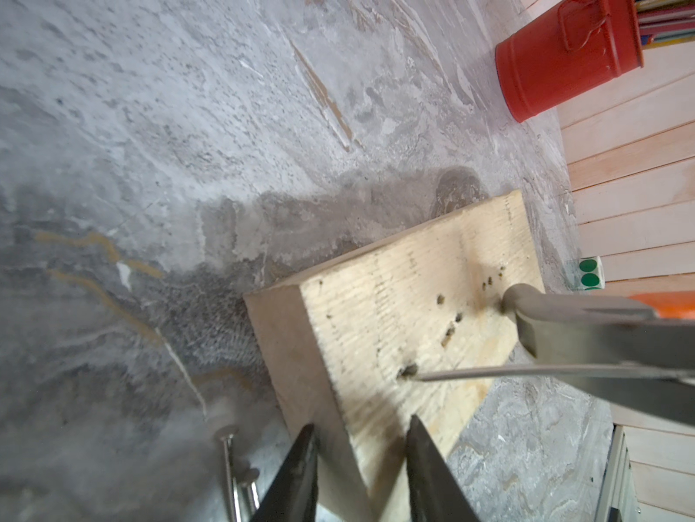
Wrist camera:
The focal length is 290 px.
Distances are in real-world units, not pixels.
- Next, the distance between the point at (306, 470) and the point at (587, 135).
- roughly 74.3 cm
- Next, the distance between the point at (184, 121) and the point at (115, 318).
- roughly 6.3 cm
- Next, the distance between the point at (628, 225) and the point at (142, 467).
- roughly 74.8 cm
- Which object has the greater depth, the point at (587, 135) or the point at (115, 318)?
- the point at (587, 135)
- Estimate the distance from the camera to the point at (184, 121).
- roughly 10.3 cm
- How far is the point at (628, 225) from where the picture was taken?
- roughly 52.7 cm
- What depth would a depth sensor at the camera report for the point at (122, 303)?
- roughly 8.5 cm
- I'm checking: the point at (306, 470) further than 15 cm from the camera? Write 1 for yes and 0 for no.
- 0
